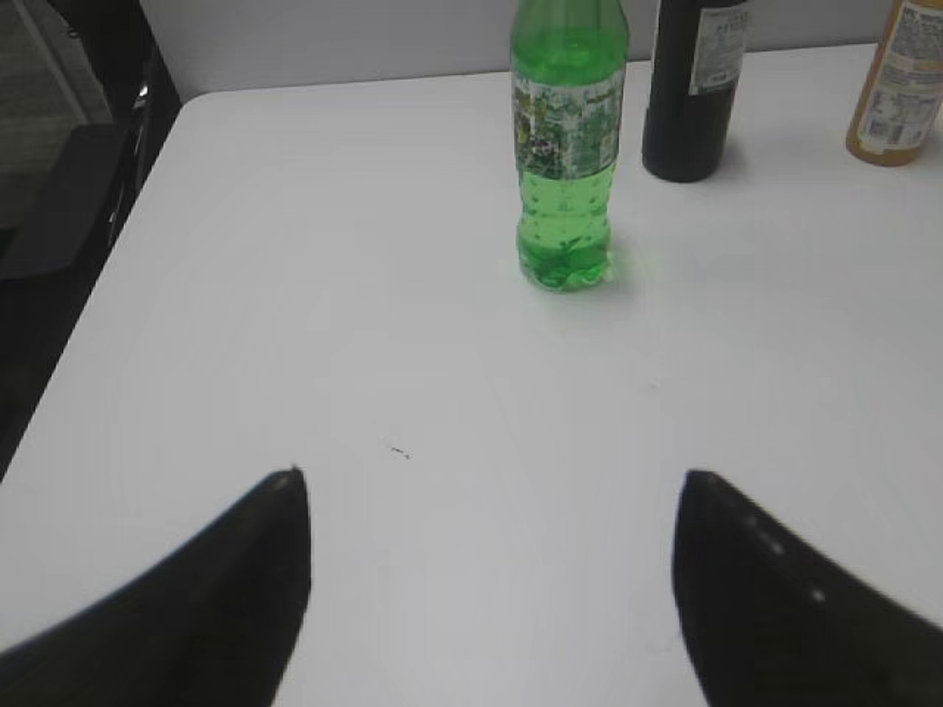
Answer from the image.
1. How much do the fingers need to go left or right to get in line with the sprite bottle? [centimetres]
right 4.4
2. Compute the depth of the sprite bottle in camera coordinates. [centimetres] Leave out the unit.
39.8
